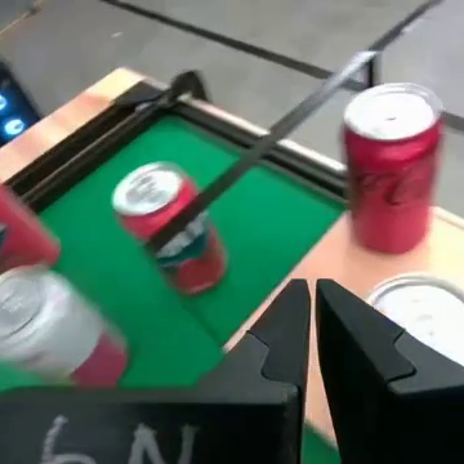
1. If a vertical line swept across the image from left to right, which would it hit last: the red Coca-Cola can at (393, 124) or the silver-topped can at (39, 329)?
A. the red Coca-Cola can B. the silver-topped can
A
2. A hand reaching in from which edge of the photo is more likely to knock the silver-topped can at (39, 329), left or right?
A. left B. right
A
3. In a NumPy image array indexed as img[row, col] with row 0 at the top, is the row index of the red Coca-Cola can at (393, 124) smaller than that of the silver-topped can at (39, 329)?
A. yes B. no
A
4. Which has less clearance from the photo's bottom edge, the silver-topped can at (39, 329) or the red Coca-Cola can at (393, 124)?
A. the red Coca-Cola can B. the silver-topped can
B
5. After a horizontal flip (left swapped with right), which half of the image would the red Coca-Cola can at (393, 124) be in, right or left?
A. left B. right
A
